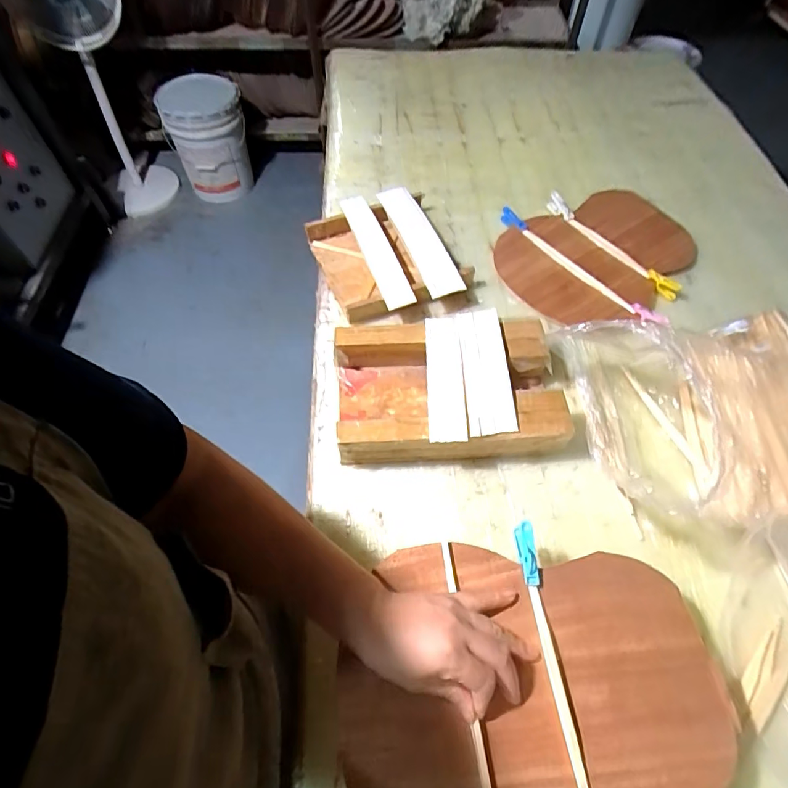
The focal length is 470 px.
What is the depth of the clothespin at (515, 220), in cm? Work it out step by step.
Endpoints: (503, 207), (527, 229)
Real span ≈ 5.5 cm
Span in the image = √((527 − 503)² + (229 − 207)²) = 33 px
Depth = focal length × real span ÷ span in the image = 470 × 5.5 ÷ 33 = 78.3 cm
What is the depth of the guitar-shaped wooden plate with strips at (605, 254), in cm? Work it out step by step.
Endpoints: (493, 261), (696, 252)
Real span ≈ 31.2 cm
Span in the image = √((696 − 493)² + (261 − 252)²) = 203 px
Depth = focal length × real span ÷ span in the image = 470 × 31.2 ÷ 203 = 72.2 cm
